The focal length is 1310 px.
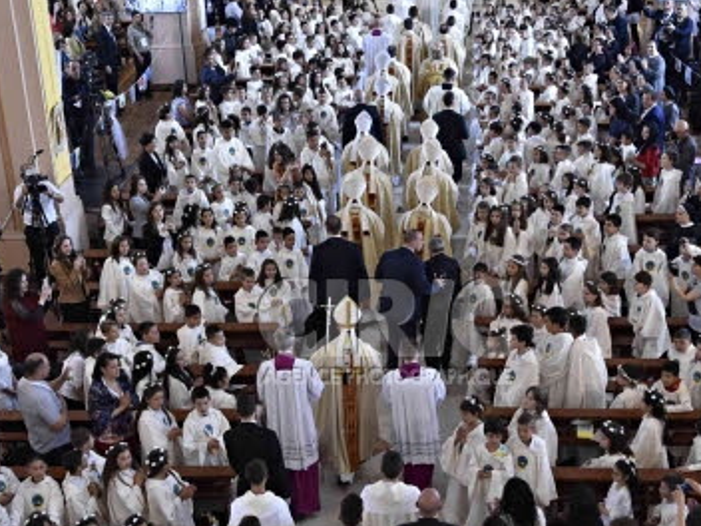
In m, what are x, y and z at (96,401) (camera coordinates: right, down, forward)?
(-1.85, 1.01, 9.56)

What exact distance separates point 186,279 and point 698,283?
459 centimetres

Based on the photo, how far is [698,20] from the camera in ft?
67.4

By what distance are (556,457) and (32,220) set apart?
22.4ft

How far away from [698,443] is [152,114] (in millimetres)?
14344

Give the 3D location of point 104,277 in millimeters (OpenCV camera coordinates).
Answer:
(-2268, 141, 12189)

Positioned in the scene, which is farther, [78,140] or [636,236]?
[78,140]

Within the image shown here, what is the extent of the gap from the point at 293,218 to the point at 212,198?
1.26 metres

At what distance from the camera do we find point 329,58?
62.7 feet

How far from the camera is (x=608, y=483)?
9.03 meters

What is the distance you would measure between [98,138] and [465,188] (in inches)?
244

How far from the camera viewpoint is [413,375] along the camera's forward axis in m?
9.70

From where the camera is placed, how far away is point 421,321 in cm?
1194

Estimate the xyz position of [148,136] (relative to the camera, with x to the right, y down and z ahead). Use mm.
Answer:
(-2303, -1437, 15136)

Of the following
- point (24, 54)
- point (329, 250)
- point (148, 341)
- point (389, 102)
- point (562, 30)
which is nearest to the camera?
point (148, 341)

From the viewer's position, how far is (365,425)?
10.5m

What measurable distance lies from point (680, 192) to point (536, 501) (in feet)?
21.7

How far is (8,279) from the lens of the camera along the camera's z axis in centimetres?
1146

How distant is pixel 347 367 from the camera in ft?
33.6

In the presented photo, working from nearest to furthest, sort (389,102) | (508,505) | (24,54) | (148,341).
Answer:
(508,505) → (148,341) → (24,54) → (389,102)

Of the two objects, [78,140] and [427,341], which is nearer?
[427,341]

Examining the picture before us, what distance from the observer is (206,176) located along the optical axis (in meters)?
14.5

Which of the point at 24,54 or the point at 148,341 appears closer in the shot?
the point at 148,341
